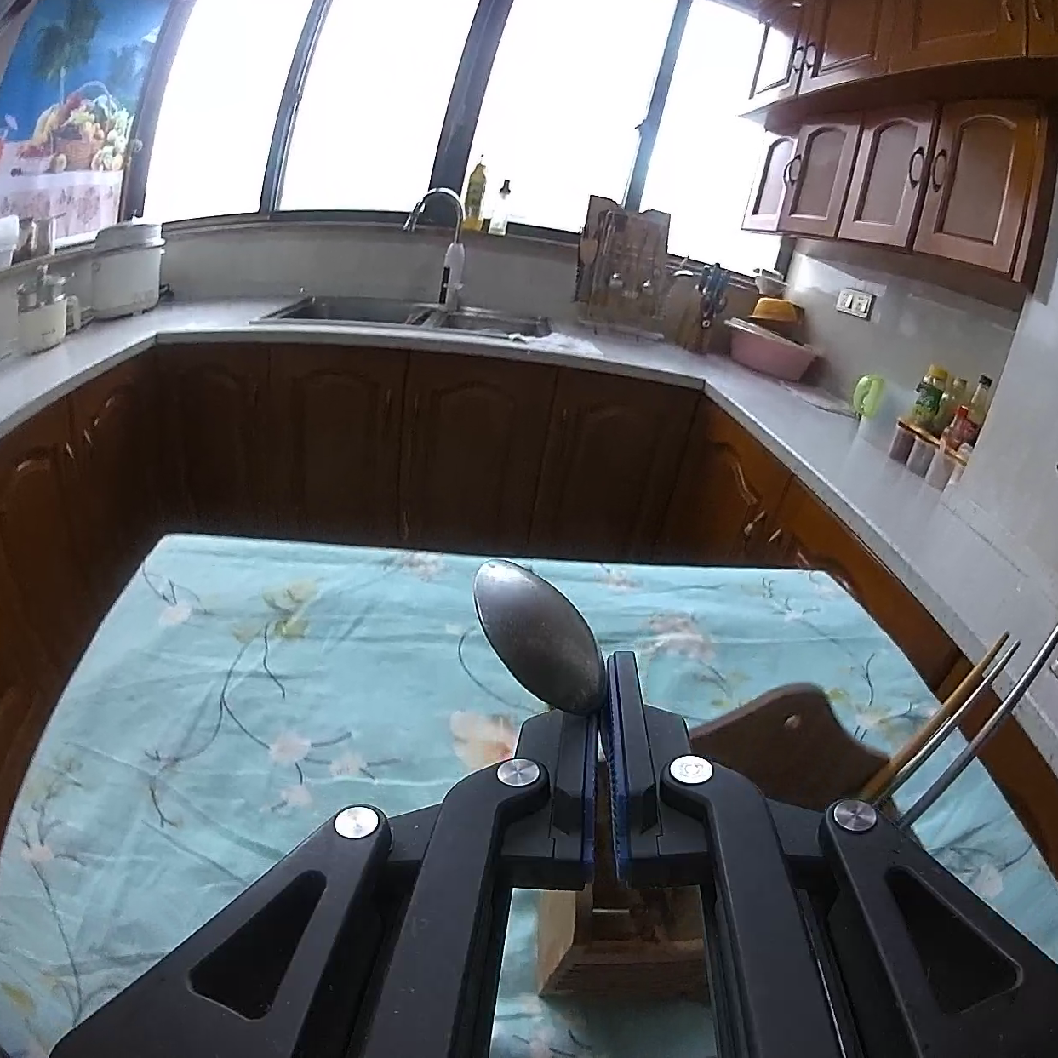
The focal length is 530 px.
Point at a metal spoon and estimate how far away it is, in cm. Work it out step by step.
Location: (539, 633)
Opposite edges: (483, 564), (598, 710)
Size in the image = √((598 − 483)² + (710 − 564)²) = 186 px
Actual size ≈ 3.6 cm
Distance = focal length × actual size / size in the image = 530 × 3.6 / 186 = 10.3 cm
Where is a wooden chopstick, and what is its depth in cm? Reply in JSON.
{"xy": [969, 683], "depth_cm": 18.0}
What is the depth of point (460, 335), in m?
1.117
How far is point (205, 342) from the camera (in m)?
0.930
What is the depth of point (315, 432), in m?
1.127
